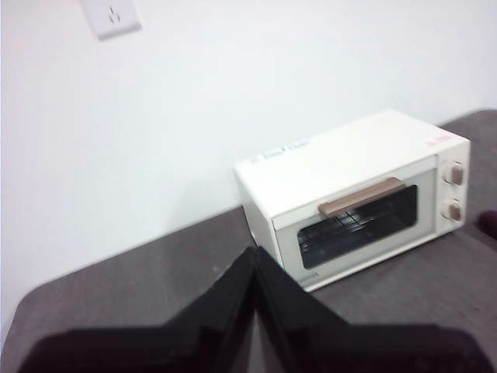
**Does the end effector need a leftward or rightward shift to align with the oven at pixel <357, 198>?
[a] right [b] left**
a

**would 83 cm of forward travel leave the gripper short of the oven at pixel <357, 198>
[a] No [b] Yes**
a

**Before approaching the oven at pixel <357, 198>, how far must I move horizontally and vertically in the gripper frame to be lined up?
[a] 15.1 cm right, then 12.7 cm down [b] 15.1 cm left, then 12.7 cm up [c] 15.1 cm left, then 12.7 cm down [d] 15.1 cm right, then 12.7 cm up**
a

